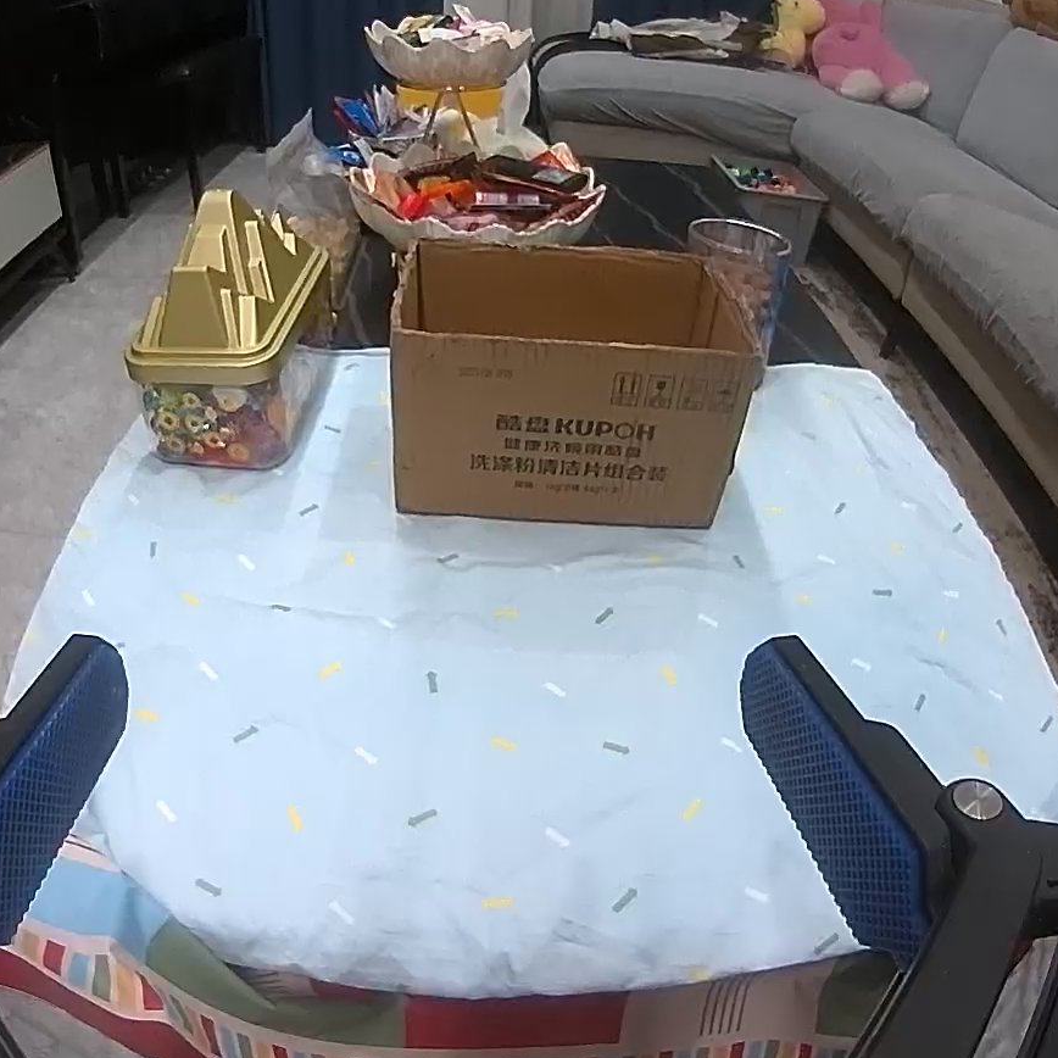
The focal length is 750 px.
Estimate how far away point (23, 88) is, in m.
1.56
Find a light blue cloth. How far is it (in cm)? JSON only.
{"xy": [505, 699], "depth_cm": 41.2}
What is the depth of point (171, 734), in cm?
38.6
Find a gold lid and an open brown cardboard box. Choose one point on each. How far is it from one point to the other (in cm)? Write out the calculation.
Gold lid: pixel (230, 345), depth ≈ 52.1 cm
Open brown cardboard box: pixel (572, 388), depth ≈ 45.4 cm
Offset across the image ≈ 23.2 cm
Depth offset = 52.1 − 45.4 = 6.7 cm
Straight-line distance = √(offset across the image² + depth offset²) = √(23.2² + 6.7²) = 24.1 cm
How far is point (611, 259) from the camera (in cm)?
55.0
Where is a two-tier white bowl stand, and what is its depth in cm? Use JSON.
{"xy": [474, 187], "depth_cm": 74.7}
